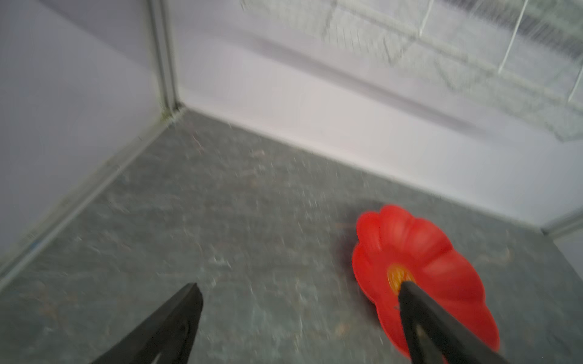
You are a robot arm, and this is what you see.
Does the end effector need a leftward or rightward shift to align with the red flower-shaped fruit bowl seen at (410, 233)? right
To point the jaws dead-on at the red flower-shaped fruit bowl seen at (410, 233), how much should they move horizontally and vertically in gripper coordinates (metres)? 0.252 right, then 0.203 down
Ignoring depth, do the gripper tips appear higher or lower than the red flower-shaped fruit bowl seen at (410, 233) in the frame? lower
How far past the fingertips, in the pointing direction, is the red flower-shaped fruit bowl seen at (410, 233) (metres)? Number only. 0.276
